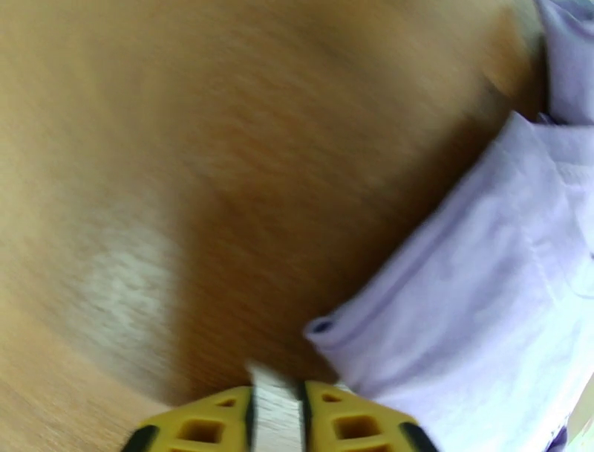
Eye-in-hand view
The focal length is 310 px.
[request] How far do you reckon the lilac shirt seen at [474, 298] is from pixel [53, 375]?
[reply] 14.1 centimeters
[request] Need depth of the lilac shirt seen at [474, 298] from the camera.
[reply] 8.4 centimeters
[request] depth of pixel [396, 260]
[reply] 7.4 centimeters
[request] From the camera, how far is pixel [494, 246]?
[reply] 7.9 centimeters
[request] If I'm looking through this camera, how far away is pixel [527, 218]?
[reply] 7.8 centimeters
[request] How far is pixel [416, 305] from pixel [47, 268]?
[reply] 10.2 centimeters
